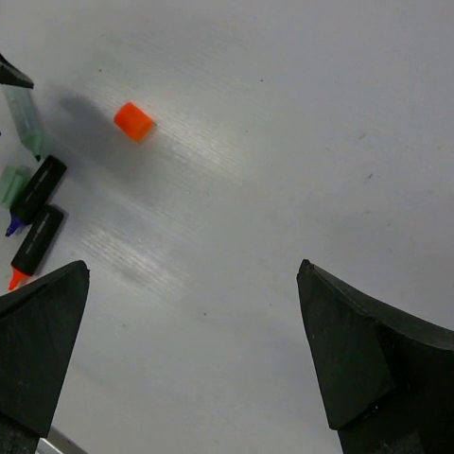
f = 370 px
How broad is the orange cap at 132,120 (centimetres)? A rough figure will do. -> That'd be about 3 cm.
